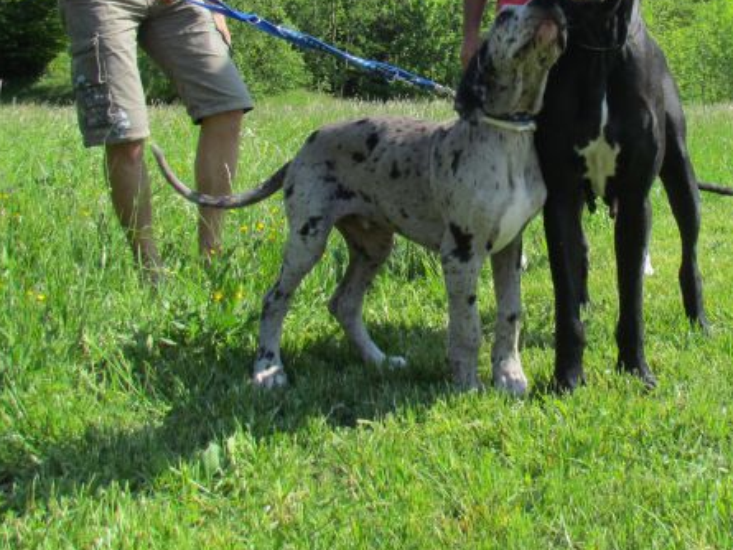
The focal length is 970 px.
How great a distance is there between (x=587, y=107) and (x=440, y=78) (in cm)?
4534

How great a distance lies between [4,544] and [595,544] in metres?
1.69

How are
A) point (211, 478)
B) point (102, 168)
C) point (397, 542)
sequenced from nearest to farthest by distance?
point (397, 542)
point (211, 478)
point (102, 168)

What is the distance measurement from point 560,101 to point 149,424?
2.02 meters

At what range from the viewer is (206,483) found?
339 cm

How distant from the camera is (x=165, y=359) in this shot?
179 inches

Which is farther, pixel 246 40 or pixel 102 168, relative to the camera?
pixel 246 40

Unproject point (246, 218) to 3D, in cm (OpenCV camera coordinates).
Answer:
(-72, -36, 601)

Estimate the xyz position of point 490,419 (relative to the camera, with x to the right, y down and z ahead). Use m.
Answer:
(0.46, 0.53, 3.63)

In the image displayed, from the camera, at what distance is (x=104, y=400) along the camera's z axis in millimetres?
4140

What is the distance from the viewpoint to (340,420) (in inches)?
155

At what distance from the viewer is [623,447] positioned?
3.32 meters

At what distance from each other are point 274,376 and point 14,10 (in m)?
43.7

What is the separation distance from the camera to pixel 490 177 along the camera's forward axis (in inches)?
145

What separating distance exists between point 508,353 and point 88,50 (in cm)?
257

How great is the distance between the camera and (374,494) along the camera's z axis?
3.18 meters

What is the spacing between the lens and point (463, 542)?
2.79 m

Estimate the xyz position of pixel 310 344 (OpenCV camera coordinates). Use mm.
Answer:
(-260, 329, 4859)

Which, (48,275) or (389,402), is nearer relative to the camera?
(389,402)

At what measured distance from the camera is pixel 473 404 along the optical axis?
3786 millimetres

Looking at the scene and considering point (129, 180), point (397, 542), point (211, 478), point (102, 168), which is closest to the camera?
point (397, 542)

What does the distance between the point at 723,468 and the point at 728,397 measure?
0.66 meters

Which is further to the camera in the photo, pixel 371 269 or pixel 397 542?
pixel 371 269
